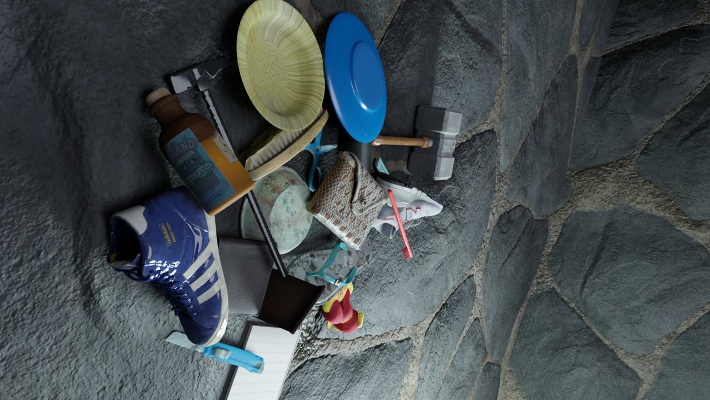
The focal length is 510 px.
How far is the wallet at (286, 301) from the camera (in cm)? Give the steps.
Opposite edges: (270, 272), (323, 290)
True size parallel to the image plane: about 8.9 cm
Size in pixels = sqrt((323 - 270)^2 + (290 - 272)^2) = 56 px
Depth = focal length * true size / size in pixels = 510 * 8.9 / 56 = 81.1 cm
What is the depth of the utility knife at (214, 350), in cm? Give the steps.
Opposite edges: (170, 333), (263, 367)
True size parallel to the image plane: about 15.4 cm
Size in pixels = sqrt((263 - 170)^2 + (367 - 333)^2) = 99 px
Depth = focal length * true size / size in pixels = 510 * 15.4 / 99 = 79.3 cm
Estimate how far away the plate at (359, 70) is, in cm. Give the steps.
Opposite edges: (342, 12), (366, 143)
True size parallel to the image plane: about 23.2 cm
Size in pixels = sqrt((366 - 342)^2 + (143 - 12)^2) = 133 px
Depth = focal length * true size / size in pixels = 510 * 23.2 / 133 = 89.0 cm
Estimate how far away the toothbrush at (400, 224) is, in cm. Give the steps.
Opposite edges: (388, 189), (409, 258)
True size parallel to the image plane: about 15.1 cm
Size in pixels = sqrt((409 - 388)^2 + (258 - 189)^2) = 72 px
Depth = focal length * true size / size in pixels = 510 * 15.1 / 72 = 107.0 cm
